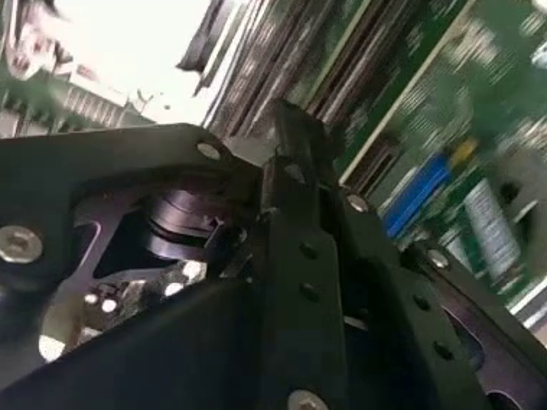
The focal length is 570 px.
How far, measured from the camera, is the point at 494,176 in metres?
0.169

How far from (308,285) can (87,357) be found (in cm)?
3.5

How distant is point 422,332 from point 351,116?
10.9cm

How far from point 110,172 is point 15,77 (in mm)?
119

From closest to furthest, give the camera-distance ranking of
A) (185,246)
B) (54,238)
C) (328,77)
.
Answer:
1. (54,238)
2. (185,246)
3. (328,77)

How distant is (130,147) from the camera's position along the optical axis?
105mm

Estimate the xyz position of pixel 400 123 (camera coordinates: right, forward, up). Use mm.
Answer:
(42, 192, 27)

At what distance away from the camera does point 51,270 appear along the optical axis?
0.073 meters

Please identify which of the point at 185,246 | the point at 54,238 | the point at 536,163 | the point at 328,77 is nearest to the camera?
the point at 54,238

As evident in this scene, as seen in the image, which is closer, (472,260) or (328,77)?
(472,260)

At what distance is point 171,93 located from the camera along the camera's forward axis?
0.609 feet

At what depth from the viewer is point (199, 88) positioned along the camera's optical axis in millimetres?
185

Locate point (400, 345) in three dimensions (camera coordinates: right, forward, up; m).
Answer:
(0.019, 0.090, -0.021)

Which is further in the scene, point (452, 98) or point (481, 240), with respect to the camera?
point (452, 98)

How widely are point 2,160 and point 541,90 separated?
0.530 ft

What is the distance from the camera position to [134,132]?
0.109m

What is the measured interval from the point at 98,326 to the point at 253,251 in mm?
169

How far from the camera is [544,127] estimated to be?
0.619ft

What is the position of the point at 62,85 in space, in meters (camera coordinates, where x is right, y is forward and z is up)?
(-0.072, 0.191, 0.041)

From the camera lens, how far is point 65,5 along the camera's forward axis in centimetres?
16.8

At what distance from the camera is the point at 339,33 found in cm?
17.2

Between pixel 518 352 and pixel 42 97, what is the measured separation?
0.165 metres

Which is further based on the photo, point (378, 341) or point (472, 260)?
point (472, 260)
